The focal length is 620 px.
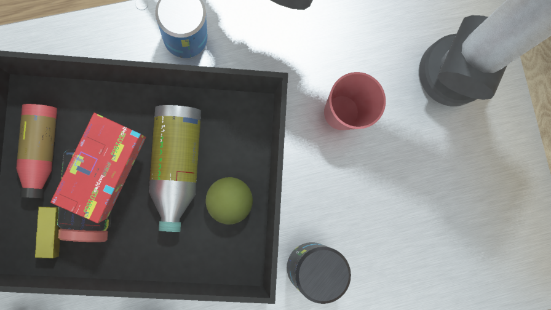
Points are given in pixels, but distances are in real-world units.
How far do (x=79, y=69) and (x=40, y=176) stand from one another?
0.157 meters

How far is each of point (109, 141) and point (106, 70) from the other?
127 millimetres

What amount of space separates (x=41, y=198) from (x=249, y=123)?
12.52 inches

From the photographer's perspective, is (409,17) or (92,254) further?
(409,17)

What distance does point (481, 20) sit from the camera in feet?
2.739

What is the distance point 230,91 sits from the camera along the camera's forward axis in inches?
36.27

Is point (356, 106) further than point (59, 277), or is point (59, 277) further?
point (356, 106)

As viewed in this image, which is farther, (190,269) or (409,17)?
(409,17)

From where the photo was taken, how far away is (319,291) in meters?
0.803

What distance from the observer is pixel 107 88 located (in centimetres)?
90.5

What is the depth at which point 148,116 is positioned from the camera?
0.907 meters

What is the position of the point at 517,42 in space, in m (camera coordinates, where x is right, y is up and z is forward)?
(0.274, 0.127, 0.697)

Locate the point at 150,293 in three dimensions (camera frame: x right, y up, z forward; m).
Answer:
(-0.157, -0.174, 0.773)

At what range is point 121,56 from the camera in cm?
91.3

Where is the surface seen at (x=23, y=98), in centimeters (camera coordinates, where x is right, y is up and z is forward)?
(-36.5, 8.1, 89.2)

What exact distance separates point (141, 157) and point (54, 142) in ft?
0.412

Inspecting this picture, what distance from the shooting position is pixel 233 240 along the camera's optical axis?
35.58 inches

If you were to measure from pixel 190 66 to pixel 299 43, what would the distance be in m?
0.209

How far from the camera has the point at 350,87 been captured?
88.9 cm

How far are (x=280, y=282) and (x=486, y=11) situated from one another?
531mm

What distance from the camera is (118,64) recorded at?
2.600 ft
